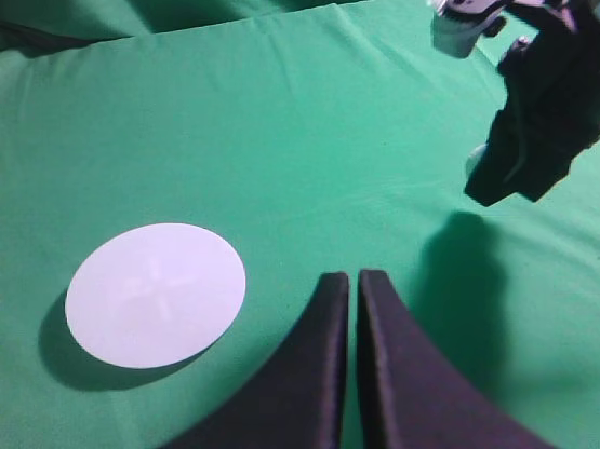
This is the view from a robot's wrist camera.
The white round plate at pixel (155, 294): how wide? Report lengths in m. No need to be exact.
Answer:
Just about 0.12m.
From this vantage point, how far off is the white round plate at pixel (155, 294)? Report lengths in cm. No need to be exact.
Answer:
The camera is 37cm from the white round plate at pixel (155, 294).
